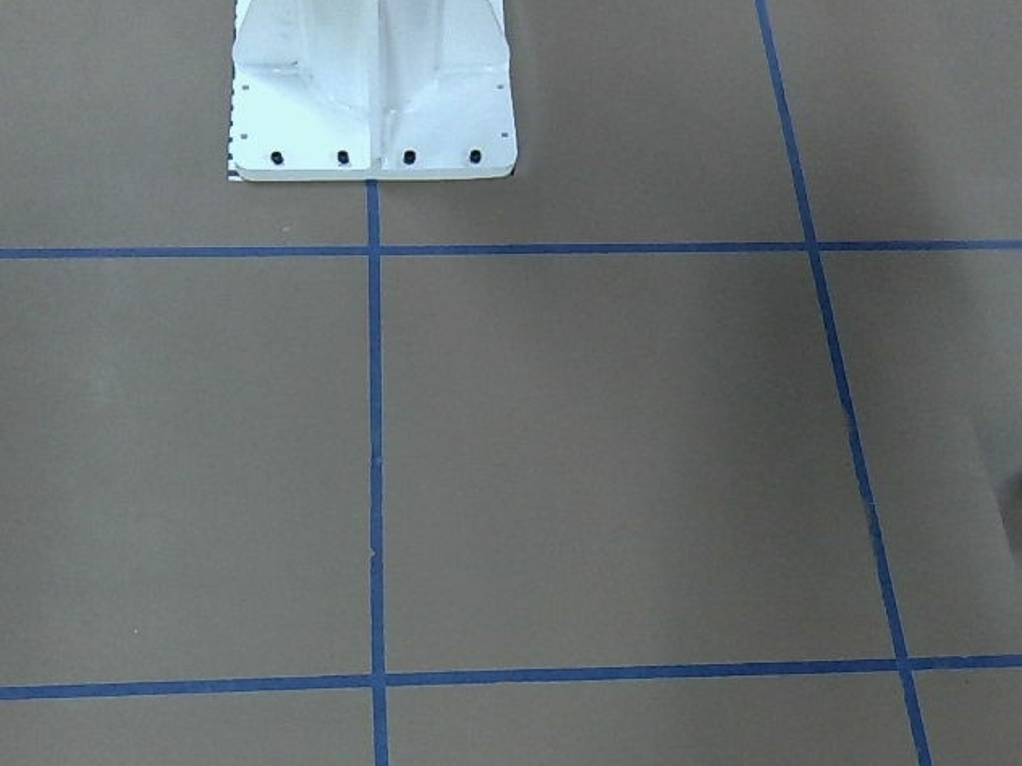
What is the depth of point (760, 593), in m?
0.880
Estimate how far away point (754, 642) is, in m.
0.858
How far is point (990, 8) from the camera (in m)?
1.160
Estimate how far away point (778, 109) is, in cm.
108.6
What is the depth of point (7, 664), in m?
0.822
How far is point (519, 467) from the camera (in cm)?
91.2
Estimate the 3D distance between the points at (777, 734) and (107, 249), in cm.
69.1
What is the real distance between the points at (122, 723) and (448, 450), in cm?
33.1
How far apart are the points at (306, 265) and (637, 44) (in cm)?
42.8
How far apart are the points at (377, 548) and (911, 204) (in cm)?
61.3
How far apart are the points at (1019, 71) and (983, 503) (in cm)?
50.5
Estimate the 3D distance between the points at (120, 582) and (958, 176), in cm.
85.4
